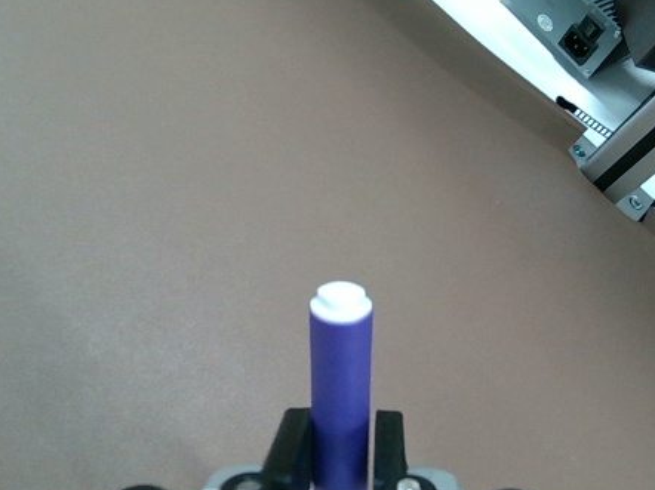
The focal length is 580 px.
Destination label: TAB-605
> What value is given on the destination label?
The destination label gives the value TAB-605.
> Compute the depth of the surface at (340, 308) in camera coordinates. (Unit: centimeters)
It's about 13.6 cm away.
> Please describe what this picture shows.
A black-fingered gripper holds a purple cylinder with a white end above a plain brownish-grey surface, with a metal frame and a grey box with a power socket in the top right corner.
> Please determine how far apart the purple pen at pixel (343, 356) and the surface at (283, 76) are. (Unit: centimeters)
They're about 30.1 cm apart.
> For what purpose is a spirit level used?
A spirit level is used to check whether a surface is perfectly horizontal or vertical.
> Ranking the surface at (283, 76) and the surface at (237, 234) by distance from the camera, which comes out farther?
It's the surface at (283, 76).
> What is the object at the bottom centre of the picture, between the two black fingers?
A purple, pen-like cylinder with a white end
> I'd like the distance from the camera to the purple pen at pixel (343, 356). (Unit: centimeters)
It's roughly 13.7 cm from the lens.
